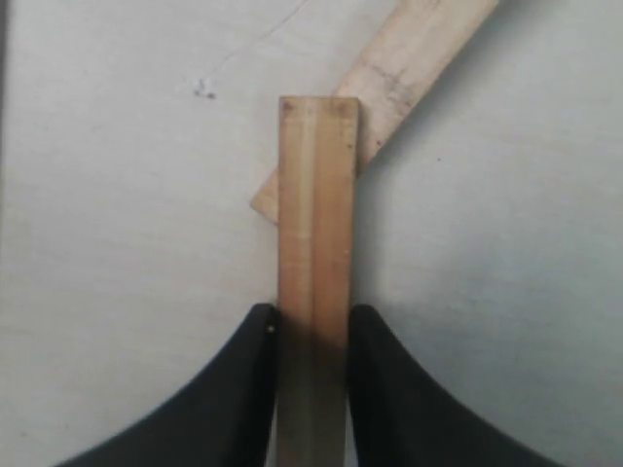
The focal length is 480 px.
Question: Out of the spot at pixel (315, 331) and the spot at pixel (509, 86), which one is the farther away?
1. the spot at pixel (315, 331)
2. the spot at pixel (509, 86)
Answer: 2.

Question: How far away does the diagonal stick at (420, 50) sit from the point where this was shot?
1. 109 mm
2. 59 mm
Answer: 1.

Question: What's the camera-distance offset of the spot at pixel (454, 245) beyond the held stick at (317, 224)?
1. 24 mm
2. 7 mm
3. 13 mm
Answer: 1.

